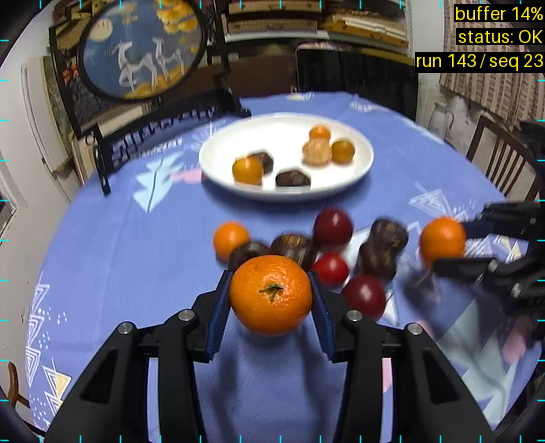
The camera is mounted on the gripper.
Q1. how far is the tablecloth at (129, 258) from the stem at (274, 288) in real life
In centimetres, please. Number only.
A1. 20.1

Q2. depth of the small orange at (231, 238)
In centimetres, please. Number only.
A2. 17.9

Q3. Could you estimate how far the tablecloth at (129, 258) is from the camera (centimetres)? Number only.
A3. 20.4

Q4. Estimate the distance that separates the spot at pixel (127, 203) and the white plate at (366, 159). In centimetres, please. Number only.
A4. 36.6

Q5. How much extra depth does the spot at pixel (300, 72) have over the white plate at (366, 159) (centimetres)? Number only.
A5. 69.3

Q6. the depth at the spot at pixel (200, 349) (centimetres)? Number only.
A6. 6.2

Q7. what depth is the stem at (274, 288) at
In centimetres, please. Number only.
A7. 9.2

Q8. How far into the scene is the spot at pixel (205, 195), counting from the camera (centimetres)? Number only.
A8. 26.8

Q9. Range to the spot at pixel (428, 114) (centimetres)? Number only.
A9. 102.1

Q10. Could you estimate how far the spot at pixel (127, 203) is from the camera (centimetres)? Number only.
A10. 28.0

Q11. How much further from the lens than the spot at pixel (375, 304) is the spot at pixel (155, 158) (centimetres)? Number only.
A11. 25.3

